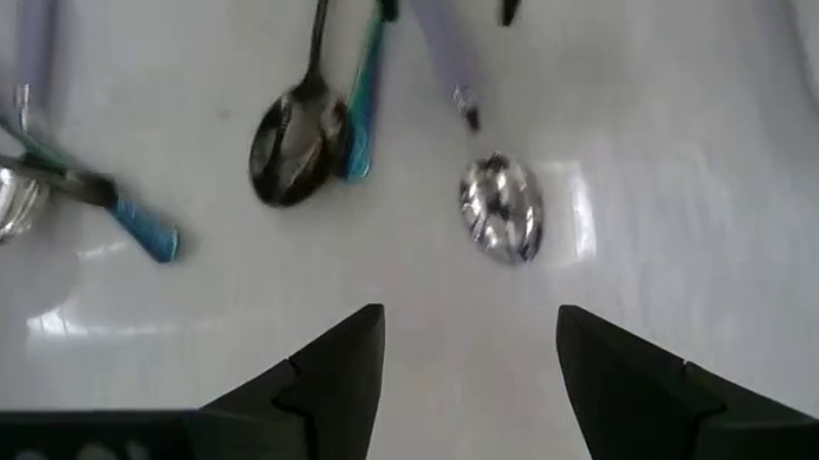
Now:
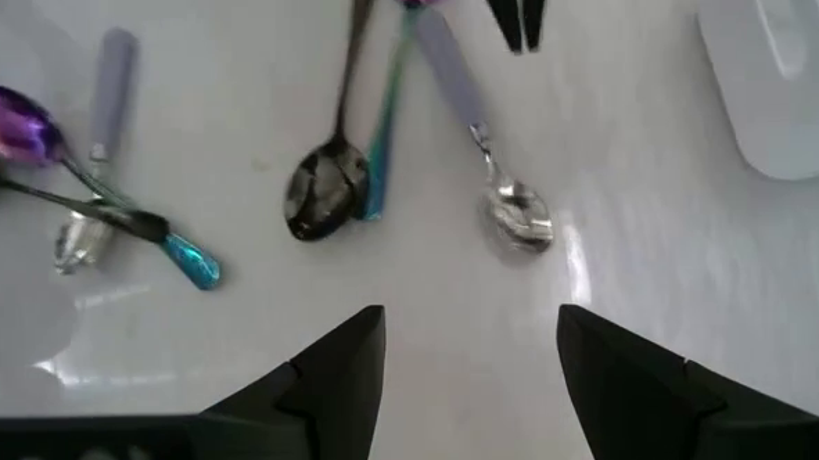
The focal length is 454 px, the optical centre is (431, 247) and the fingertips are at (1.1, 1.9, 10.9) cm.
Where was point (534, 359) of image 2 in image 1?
[532, 346]
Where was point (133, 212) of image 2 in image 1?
[74, 172]
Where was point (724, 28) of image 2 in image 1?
out of view
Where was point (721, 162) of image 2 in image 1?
[779, 98]
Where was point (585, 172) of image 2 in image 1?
[589, 121]
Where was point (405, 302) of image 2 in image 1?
[391, 281]
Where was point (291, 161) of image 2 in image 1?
[260, 107]
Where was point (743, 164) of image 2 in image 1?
[810, 102]
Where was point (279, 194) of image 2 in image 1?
[244, 148]
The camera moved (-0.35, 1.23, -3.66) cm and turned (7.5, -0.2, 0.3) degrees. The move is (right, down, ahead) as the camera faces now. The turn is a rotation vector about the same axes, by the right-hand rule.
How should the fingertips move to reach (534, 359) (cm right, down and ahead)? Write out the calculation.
Same point in image 1: (532, 346)
Lens distortion: small
Corrected for the turn = (532, 346) rotated by (-7.5, 0.2, -0.3) degrees = (538, 410)
Parallax in y = 410 - 359 = 51 px
Pixels from centre = 410 - 247 = 163 px
Depth = (focal length × move down - pixels from centre × move ahead) / parallax = (454 × 1.23 - 163 × (-3.66)) / 51 = (558.42 - (-596.58)) / 51 = 1155 / 51 = 22.6 cm
Right of the camera = (x - centre x) × depth / focal length = (534 - 431) × 22.6 / 454 = 5.1 cm
Down from the camera = (y - centre y) × depth / focal length = (359 - 247) × 22.6 / 454 = 5.6 cm
Offset = (right, down, depth) - fingertips = (5.1, 5.6, 22.6) - (1.1, 1.9, 10.9) = (4.0, 3.7, 11.7) cm
Between the fingers? no
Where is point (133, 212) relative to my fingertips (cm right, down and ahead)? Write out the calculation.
Same point in image 1: (74, 172)
Lens distortion: small
Corrected for the turn = (74, 172) rotated by (-7.5, 0.2, -0.3) degrees = (81, 234)
Parallax in x = 81 - 133 = -52 px
Pixels from centre = 81 - 431 = -350 px
Depth = (focal length × move right - pixels from centre × move ahead) / parallax = (454 × (-0.35) - (-350) × (-3.66)) / (-52) = (-158.9 - 1281) / (-52) = -1439.9 / (-52) = 27.7 cm
Right of the camera ≈ -18.4 cm
Down from the camera ≈ -2.2 cm
Offset = (right, down, depth) - fingertips = (-18.4, -2.2, 27.7) - (1.1, 1.9, 10.9) = (-19.5, -4.1, 16.8) cm
Between the fingers? no
